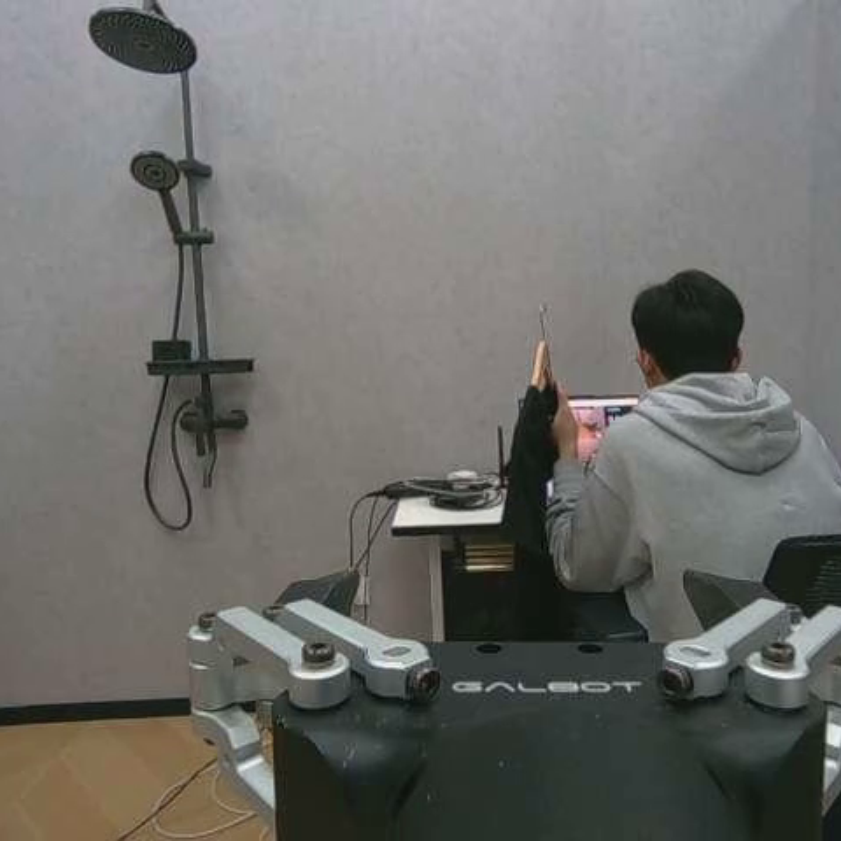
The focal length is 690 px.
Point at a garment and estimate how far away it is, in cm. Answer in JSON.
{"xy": [713, 472], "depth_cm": 105.5}
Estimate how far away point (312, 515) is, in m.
2.121
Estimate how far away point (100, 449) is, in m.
2.061
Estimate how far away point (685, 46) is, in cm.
199.3
